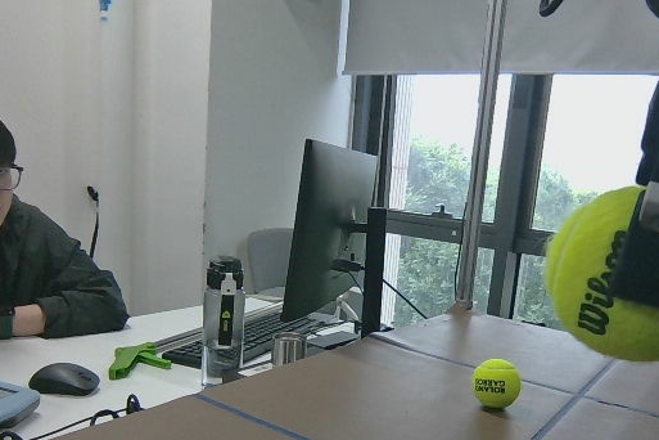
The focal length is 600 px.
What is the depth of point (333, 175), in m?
1.116
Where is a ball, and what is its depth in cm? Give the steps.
Location: (496, 380)
Opposite edges: (497, 359), (497, 408)
Span in pixels = 408 - 359 = 49 px
True span: about 6.6 cm
Distance from the camera = focal length * true span / span in pixels = 600 * 6.6 / 49 = 80.8 cm
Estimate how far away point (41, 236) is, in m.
1.281
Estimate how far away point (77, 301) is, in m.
1.270
